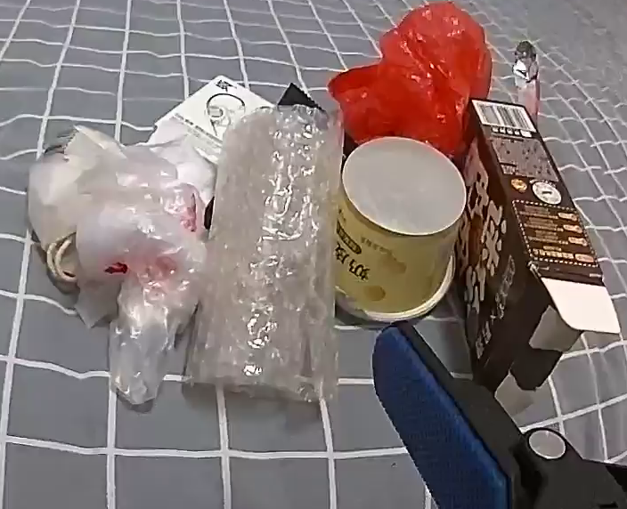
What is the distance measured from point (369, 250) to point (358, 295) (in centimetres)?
3.1

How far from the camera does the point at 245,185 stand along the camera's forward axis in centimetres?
25.6

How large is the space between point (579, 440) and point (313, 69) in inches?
14.38

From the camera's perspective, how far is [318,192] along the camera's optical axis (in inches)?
10.20

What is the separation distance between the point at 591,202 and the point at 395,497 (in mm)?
350

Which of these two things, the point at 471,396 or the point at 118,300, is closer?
the point at 471,396

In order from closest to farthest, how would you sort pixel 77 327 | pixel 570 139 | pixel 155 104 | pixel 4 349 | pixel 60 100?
pixel 4 349 → pixel 77 327 → pixel 60 100 → pixel 155 104 → pixel 570 139

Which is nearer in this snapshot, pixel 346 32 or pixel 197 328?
pixel 197 328

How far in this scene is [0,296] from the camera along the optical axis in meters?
0.23

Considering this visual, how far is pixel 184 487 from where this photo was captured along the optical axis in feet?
0.71

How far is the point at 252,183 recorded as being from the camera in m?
0.26

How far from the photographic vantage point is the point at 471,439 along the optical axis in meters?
0.08

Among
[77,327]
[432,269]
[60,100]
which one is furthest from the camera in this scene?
[60,100]

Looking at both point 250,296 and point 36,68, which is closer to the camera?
point 250,296

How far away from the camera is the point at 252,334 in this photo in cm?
23.2

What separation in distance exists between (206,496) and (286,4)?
51.0 centimetres

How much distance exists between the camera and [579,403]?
0.31m

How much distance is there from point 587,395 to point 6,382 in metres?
0.33

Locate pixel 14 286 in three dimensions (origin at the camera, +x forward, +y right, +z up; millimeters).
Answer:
(240, -144, -18)

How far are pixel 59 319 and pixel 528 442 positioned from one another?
22.3 centimetres

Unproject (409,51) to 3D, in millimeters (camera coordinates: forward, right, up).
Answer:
(320, 64, 121)

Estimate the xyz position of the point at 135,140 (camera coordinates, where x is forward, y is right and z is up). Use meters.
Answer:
(0.338, -0.115, 0.075)

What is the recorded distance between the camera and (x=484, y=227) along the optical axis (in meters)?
0.29
